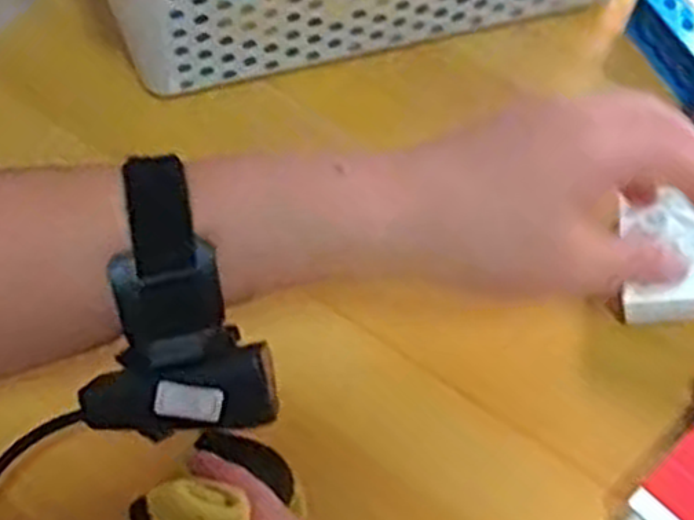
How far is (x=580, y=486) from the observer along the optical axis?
476 mm

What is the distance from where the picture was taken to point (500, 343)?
50.1cm

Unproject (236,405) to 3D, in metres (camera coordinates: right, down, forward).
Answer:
(-0.041, 0.054, 0.400)

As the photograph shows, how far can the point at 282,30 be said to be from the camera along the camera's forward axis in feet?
1.77

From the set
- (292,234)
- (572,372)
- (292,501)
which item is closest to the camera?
(292,234)

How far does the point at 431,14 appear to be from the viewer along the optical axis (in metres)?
0.56

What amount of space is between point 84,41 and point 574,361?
0.30 meters

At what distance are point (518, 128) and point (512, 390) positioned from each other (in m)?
0.15

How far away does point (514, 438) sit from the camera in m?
0.48

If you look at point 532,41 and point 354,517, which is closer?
point 354,517

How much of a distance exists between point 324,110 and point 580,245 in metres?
0.25

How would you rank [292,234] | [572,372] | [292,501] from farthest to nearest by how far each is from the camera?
[572,372], [292,501], [292,234]

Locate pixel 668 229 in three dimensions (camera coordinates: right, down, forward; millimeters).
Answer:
(151, -14, 513)

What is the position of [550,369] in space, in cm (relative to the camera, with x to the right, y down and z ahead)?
(9.3, 5.1, 50.1)

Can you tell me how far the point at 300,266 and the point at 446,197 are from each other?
2.26 inches

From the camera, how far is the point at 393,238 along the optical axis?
15.23 inches

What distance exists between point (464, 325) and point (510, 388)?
0.04 m

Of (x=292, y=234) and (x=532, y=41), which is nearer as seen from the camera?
(x=292, y=234)

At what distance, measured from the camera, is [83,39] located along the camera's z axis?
578 mm

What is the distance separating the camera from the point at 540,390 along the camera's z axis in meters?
0.50

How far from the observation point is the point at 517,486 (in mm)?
473

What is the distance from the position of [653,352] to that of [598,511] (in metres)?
0.08

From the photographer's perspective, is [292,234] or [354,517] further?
[354,517]
